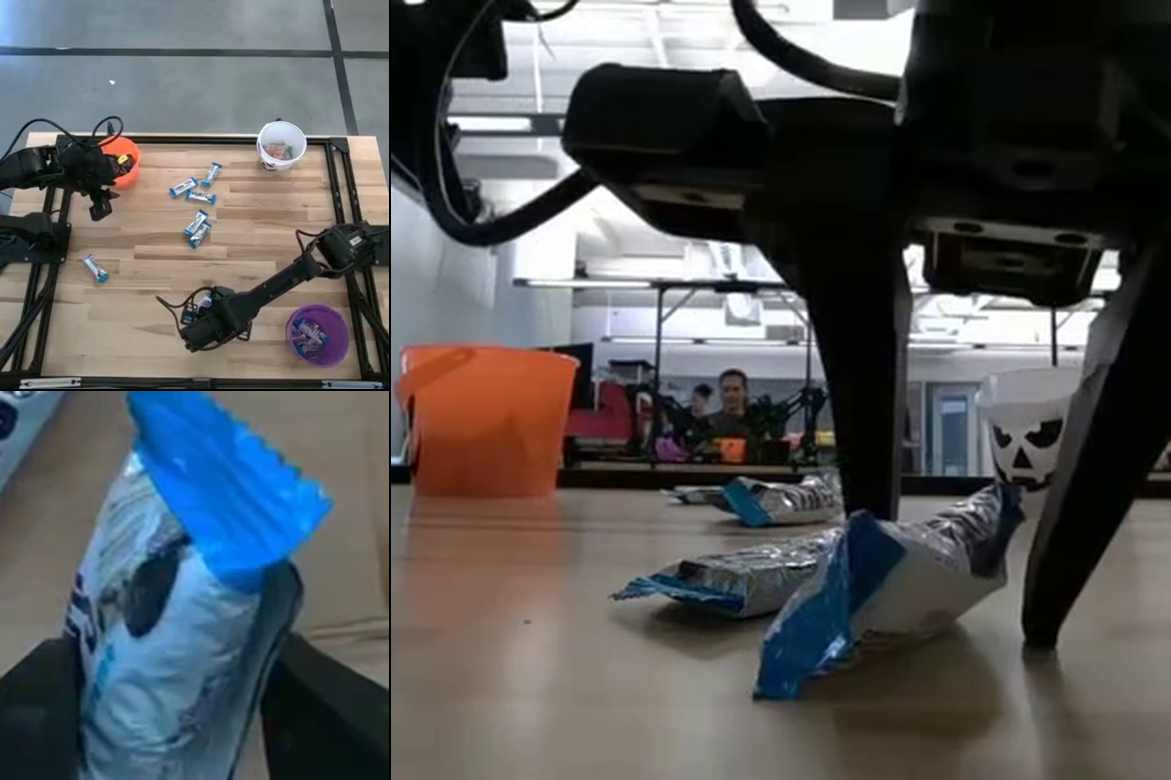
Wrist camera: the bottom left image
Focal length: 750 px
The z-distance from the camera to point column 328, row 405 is 96 mm.
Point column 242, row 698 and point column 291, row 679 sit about 8 mm from each other.
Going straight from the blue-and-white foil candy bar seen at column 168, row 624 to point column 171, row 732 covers 16 mm.
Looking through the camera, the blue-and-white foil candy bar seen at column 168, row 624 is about 87 mm away.
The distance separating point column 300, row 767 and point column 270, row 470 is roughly 35 mm.
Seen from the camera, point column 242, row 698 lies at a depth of 99 mm.
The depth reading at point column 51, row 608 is 110 mm.
